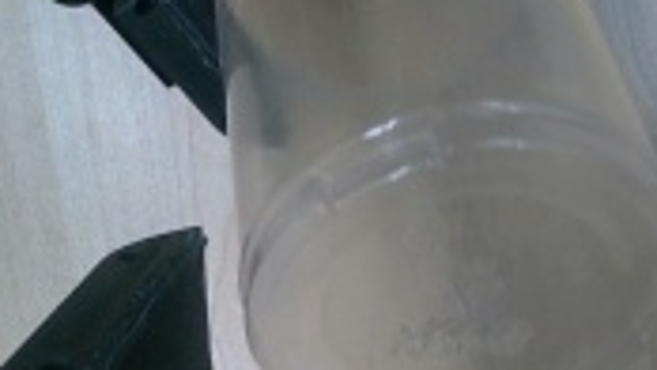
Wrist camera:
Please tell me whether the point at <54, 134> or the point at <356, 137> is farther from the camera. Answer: point at <54, 134>
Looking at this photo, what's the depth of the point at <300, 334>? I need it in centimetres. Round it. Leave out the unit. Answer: 10
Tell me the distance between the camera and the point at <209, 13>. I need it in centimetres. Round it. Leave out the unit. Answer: 14
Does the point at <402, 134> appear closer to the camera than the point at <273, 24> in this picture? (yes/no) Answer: yes
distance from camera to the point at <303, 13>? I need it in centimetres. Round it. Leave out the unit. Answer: 11
